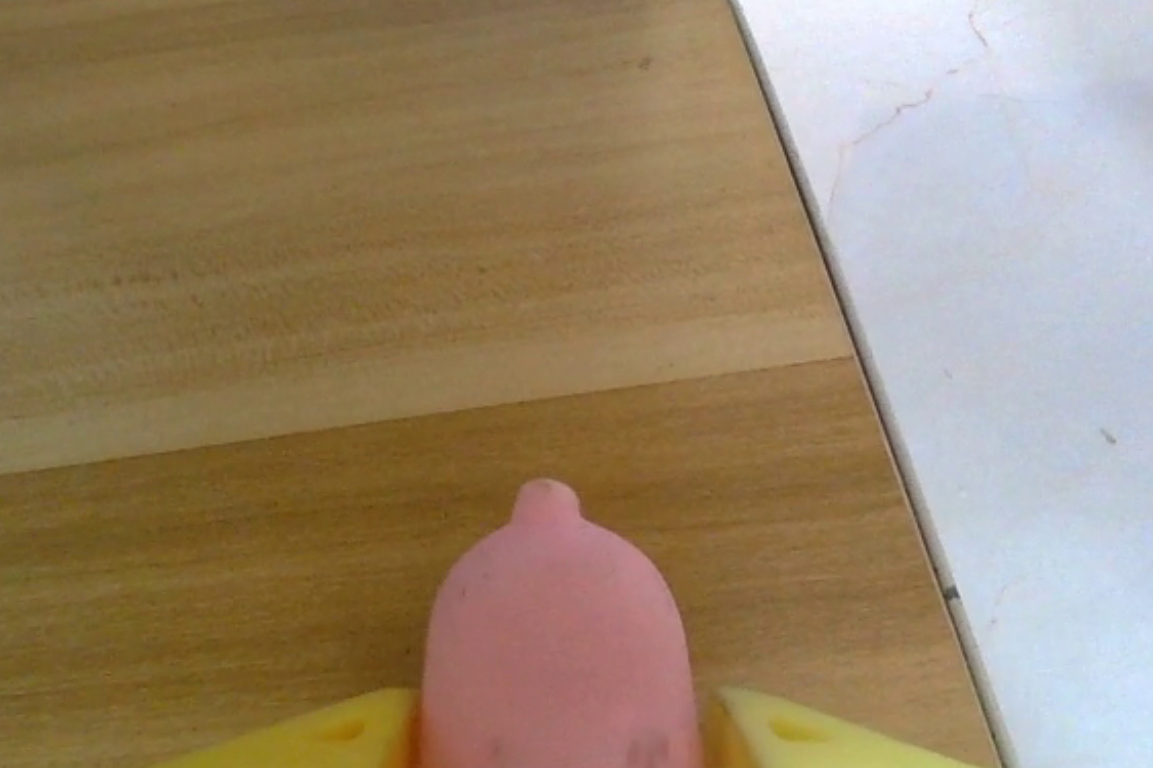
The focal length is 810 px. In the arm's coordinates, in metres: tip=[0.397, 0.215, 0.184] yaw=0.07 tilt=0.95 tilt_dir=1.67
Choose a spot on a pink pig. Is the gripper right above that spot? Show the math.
Pink pig: pixel (558, 676)
Where the gripper would land: (568, 728)
Offset right in the picture: about -0.001 m
Offset up in the picture: about 0.002 m
Picture right, in the arm's axes = (cos(yaw), sin(yaw)) = (cos(0.07), sin(0.07)) = (0.998, 0.070)
Picture up, in the arm's axes = (-sin(yaw), cos(yaw)) = (-0.070, 0.998)
Move = offset right * picture right + offset up * picture up = -0.001 * (0.998, 0.070) + 0.002 * (-0.070, 0.998) = (-0.001, 0.002) m
New position = tip + move = (0.397, 0.215) + (-0.001, 0.002) = (0.396, 0.217) m
Distance to move = sqrt((-0.001)^2 + 0.002^2) = 0.002 m
Lined up (within 0.02 m)? 0.002 < 0.02, so yes
